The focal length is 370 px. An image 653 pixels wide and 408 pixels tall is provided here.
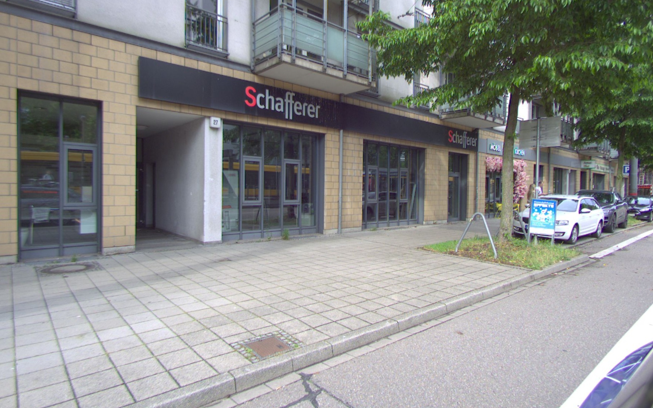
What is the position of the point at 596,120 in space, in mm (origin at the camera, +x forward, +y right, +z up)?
(19881, 14540, 4311)

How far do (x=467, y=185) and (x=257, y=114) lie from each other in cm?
1135

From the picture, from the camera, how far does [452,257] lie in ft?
26.1

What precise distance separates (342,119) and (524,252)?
6078mm

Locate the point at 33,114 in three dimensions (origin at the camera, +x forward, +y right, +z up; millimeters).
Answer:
(8632, -7015, 2059)

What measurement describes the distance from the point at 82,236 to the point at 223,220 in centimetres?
343

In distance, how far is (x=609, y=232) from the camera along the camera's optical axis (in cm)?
1440

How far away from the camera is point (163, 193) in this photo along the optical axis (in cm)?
1099

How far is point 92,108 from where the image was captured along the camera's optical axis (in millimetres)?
7864

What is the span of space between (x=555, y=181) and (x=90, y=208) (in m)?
26.9

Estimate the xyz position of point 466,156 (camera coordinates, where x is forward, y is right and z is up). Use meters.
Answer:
(16.96, 6.46, 2.09)

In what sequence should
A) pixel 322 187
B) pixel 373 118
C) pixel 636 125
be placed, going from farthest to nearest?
pixel 636 125, pixel 373 118, pixel 322 187

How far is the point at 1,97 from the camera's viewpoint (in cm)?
614

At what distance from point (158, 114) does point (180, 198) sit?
234 centimetres

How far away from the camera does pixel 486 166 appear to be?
17.8 m

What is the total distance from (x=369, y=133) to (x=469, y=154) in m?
6.88

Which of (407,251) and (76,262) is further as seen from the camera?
(407,251)

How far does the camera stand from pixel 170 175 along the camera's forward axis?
34.4 ft

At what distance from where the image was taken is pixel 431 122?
47.1ft

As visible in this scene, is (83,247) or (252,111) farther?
(252,111)

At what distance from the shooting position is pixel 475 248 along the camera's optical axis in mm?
9015

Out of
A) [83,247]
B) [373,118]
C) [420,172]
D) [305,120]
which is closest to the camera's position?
[83,247]
